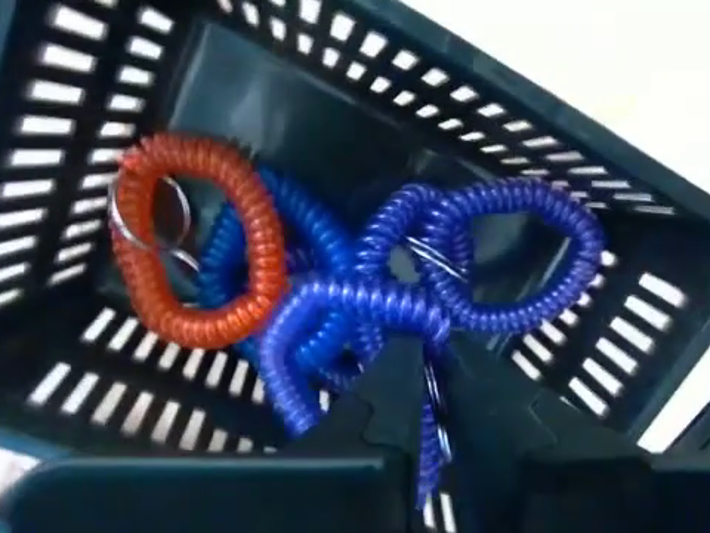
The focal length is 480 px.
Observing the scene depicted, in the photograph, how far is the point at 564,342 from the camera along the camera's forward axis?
0.14 m

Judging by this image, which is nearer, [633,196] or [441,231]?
[633,196]

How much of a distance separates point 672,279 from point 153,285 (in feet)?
0.44

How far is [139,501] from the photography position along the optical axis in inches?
1.44

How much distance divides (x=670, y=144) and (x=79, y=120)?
16.5 centimetres

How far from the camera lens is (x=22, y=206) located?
0.339 feet

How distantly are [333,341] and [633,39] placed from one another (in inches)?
4.88

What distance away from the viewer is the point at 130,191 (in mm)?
126

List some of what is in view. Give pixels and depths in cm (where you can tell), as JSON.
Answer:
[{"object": "orange coil", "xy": [194, 239], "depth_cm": 14.2}, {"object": "black mesh tray", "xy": [40, 165]}]

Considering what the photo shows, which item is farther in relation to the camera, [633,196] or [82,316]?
[82,316]

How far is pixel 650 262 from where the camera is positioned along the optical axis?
12.3cm

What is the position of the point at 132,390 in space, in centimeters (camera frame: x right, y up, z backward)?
(-5.7, -3.2, -12.6)

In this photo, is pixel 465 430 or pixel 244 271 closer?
pixel 465 430

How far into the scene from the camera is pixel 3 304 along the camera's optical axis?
0.11 metres

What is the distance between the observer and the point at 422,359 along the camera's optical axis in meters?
0.09

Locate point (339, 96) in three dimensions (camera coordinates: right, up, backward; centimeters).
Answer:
(-0.4, 4.8, -13.5)

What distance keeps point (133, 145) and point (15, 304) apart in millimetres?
48

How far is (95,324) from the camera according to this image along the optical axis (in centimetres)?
13.7
